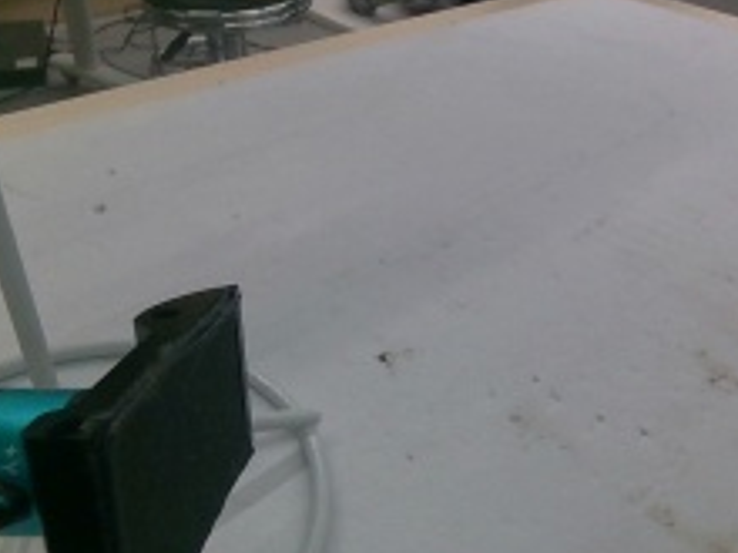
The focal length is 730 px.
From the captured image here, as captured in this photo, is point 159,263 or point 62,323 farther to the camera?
point 159,263

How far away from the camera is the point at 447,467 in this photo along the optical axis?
8.31 inches

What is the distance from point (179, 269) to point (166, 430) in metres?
0.226

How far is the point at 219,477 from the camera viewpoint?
0.300 ft

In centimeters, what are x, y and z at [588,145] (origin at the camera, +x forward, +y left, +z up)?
(39.8, -12.3, 7.3)

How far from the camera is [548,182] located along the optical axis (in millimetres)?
362

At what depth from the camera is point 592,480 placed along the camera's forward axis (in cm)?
20.5

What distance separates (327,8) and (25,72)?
2.861 feet

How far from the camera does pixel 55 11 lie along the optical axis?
2.093m

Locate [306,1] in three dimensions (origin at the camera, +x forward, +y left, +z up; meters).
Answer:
(1.312, 0.106, 0.487)

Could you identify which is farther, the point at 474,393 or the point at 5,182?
the point at 5,182

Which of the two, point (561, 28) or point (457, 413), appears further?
point (561, 28)

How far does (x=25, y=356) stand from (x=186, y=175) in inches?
7.88

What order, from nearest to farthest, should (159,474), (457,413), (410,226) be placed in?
1. (159,474)
2. (457,413)
3. (410,226)

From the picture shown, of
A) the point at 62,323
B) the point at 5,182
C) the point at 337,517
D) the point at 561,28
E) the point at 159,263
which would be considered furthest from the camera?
the point at 561,28

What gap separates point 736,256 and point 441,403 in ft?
0.541

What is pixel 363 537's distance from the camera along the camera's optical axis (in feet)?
0.627

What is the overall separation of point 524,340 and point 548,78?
0.285 m

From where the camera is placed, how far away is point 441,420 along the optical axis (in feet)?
0.743

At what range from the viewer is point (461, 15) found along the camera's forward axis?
615mm

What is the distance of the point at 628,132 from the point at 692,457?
0.252 m

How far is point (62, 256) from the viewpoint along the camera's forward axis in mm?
304

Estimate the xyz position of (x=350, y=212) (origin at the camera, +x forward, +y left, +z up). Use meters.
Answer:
(0.335, 0.007, 0.029)
